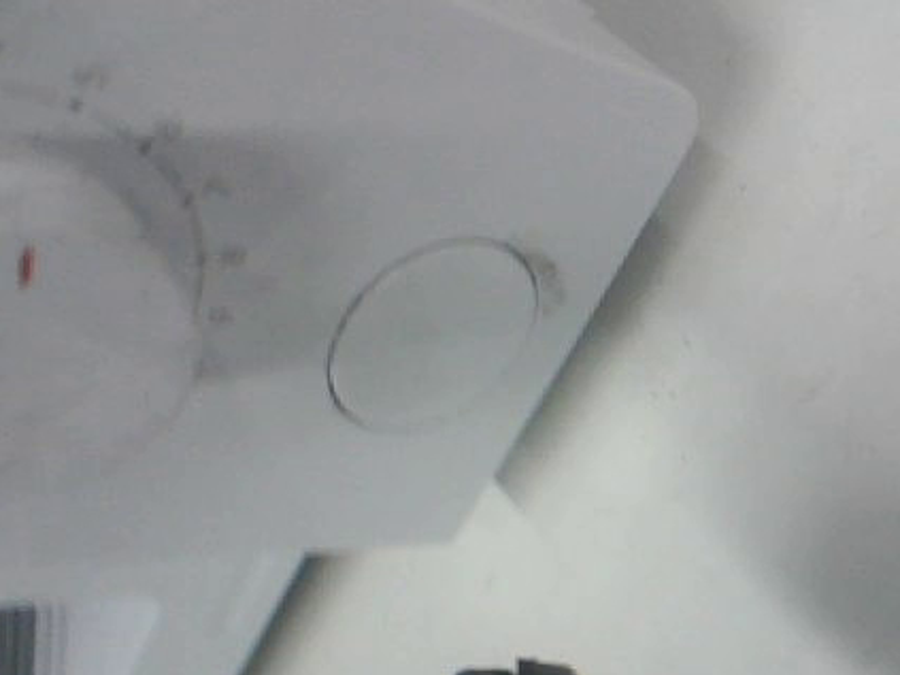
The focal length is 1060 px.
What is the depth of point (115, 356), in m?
0.110
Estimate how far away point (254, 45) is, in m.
0.114
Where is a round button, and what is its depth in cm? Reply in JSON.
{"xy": [447, 333], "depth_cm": 15.5}
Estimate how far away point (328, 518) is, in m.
0.170
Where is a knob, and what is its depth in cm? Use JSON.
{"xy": [9, 320], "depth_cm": 10.2}
